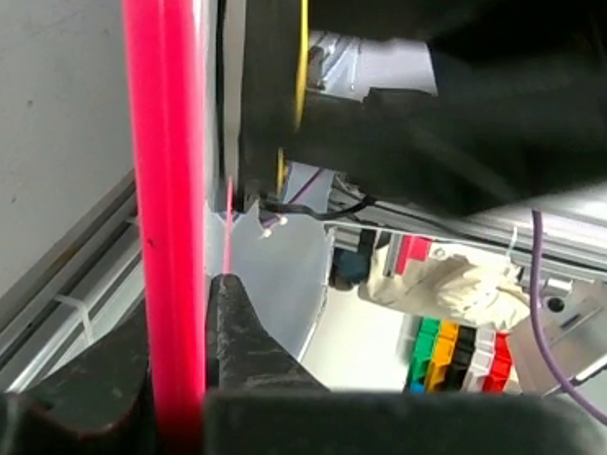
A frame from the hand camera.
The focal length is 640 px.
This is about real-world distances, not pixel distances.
distance from the spot at 80,113 to the spot at 85,382 is roughly 21.0 cm
The distance between the lens and the spot at 264,7 is 13.3 cm.
Measured point to point, the spot at 18,331 and the spot at 195,115 are 23.4 cm apart.
The camera's distance to the spot at 80,113 is greater than its distance to the spot at 350,130 by 11.0 cm.
